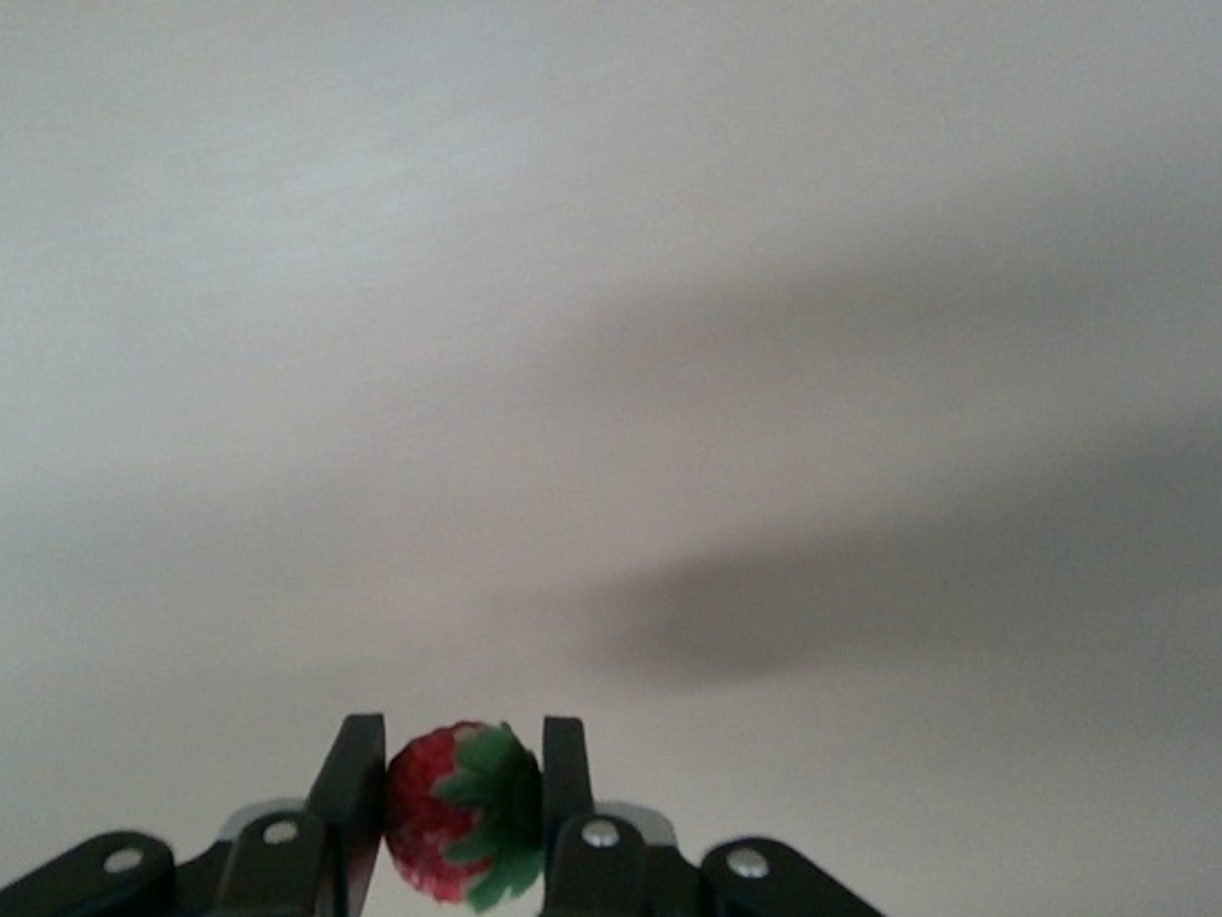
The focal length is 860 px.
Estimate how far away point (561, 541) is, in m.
0.24
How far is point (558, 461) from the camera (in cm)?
23.0
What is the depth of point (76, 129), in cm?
22.9
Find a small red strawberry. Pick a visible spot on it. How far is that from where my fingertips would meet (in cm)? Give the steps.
Where the fingertips would meet: pixel (467, 767), depth: about 16.4 cm
Small red strawberry: pixel (461, 785), depth: about 14.9 cm
Ahead = object depth - fingertip depth = 14.9 - 16.4 = -1.5 cm
Right of the fingertips: about 0.0 cm
Down from the fingertips: about -0.2 cm
Straight-line distance = sqrt(ahead^2 + right^2 + down^2) = sqrt((-1.5)^2 + 0.0^2 + (-0.2)^2) = 1.5 cm
